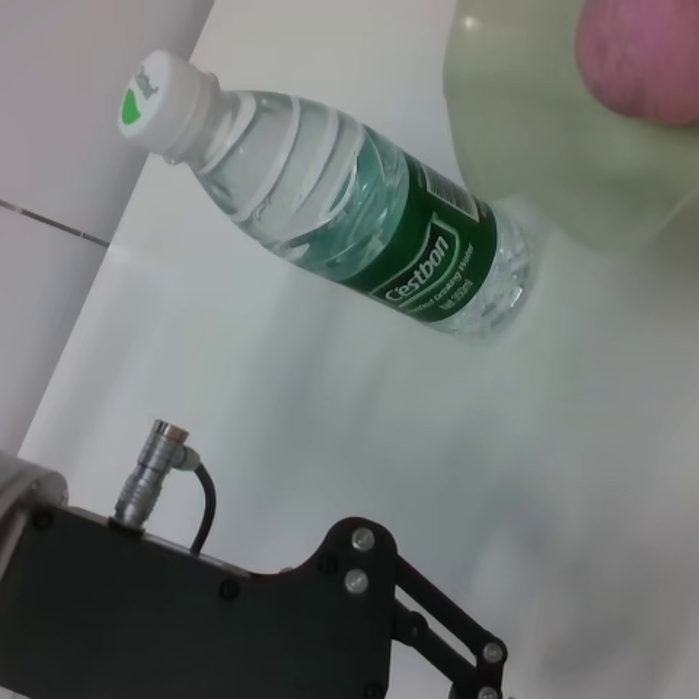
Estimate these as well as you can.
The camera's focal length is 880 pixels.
From where the picture was taken, the bottle near (302, 175) is about 12.2 in away.
Measured across, the bottle near (302, 175) comes to 2.2 in.
Lengthwise, the bottle near (302, 175) comes in at around 7.0 in.
